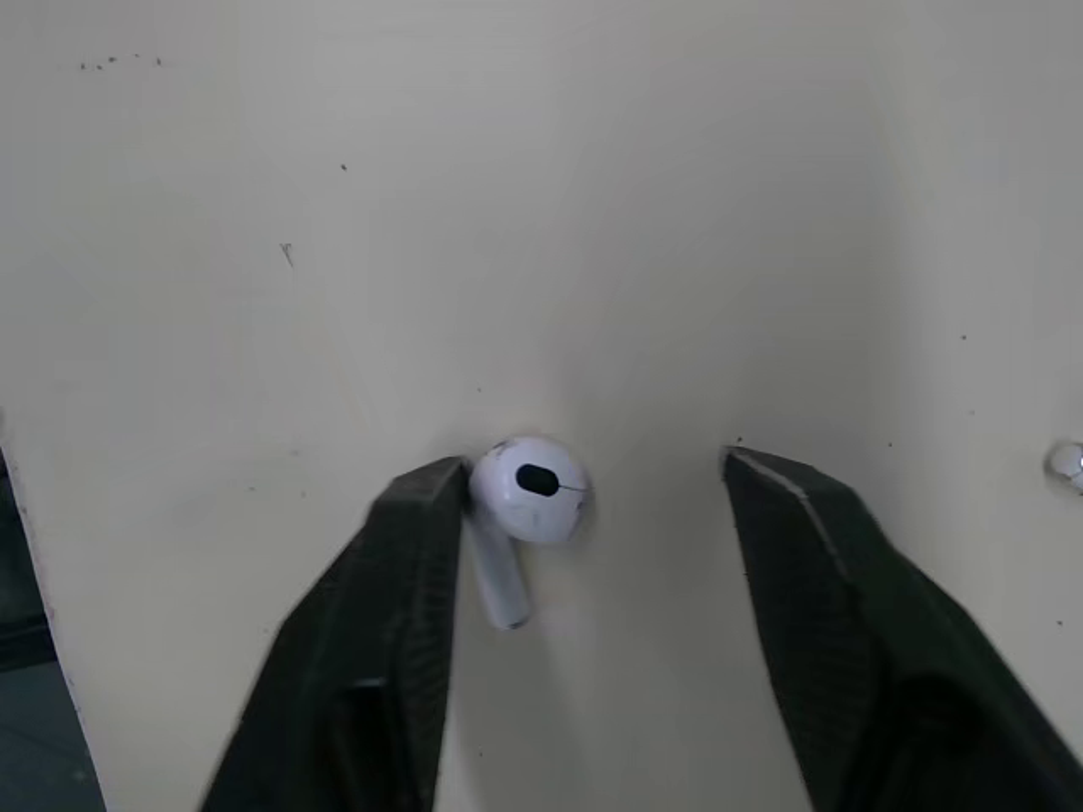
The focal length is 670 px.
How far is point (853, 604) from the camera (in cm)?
6.4
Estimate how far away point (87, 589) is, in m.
0.101
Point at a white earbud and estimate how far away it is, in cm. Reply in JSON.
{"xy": [528, 486], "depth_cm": 9.6}
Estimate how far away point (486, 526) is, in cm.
10.0
